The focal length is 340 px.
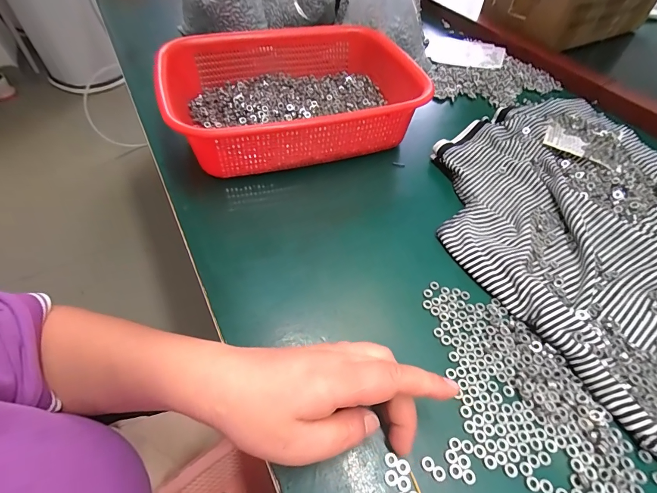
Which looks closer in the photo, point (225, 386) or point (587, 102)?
point (225, 386)

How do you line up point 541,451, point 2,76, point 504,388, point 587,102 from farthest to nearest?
point 2,76 → point 587,102 → point 504,388 → point 541,451

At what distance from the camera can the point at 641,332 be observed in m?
0.28

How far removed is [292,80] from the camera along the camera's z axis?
0.46m

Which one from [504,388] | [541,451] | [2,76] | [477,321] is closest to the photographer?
[541,451]

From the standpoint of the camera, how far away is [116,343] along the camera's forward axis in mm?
243

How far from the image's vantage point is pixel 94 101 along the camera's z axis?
2022 millimetres

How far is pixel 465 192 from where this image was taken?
1.196 feet

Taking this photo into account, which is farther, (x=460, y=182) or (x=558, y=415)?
(x=460, y=182)

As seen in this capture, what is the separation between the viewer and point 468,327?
0.28m

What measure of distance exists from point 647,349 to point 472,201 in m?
0.19

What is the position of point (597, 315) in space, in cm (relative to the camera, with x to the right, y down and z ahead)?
(22.9, 5.8, 28.6)

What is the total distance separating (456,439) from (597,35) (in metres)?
0.76

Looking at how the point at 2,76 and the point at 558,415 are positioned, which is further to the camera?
the point at 2,76

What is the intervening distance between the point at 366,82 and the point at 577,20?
1.304ft

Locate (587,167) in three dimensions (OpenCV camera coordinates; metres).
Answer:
(0.299, -0.091, 0.388)

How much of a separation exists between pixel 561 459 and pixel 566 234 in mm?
211

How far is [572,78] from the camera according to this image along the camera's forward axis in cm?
51.4

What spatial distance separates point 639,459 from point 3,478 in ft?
1.24

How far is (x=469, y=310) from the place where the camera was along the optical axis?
0.28 m

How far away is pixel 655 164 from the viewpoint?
0.41 metres

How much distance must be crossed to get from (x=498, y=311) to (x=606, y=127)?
35.6 centimetres

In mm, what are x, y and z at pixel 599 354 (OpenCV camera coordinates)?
(204, 81, 253)
